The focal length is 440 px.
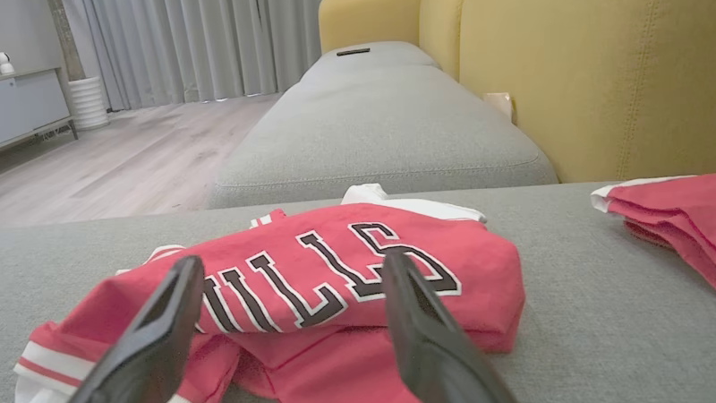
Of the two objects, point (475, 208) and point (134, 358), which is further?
point (475, 208)

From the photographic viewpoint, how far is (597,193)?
384mm

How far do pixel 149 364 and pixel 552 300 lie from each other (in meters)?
0.28

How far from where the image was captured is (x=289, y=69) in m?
3.85

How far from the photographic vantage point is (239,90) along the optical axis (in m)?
3.92

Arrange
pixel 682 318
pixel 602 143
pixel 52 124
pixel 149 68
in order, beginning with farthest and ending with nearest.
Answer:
pixel 149 68
pixel 52 124
pixel 602 143
pixel 682 318

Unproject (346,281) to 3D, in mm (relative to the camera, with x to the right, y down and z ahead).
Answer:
(-6, 40, 222)

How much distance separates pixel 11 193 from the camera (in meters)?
1.87

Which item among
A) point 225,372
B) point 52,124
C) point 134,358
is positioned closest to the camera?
point 134,358

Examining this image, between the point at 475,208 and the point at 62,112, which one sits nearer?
the point at 475,208

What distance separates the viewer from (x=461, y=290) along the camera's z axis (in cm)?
23.0

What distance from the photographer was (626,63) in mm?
596

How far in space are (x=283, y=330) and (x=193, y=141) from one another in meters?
2.48

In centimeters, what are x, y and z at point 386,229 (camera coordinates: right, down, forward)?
(1.6, 1.7, 26.2)

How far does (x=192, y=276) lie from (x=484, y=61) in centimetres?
129.8

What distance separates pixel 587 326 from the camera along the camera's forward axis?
0.27 meters

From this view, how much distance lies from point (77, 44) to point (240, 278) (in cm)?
414.1

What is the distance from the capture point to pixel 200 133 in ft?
8.68

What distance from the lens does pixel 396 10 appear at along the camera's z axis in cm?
280.0

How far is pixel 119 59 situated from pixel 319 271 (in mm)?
4362

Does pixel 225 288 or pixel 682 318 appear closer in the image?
pixel 225 288

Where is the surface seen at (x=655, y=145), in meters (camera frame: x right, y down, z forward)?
(0.364, -0.068, 0.604)

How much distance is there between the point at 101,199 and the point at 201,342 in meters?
1.77
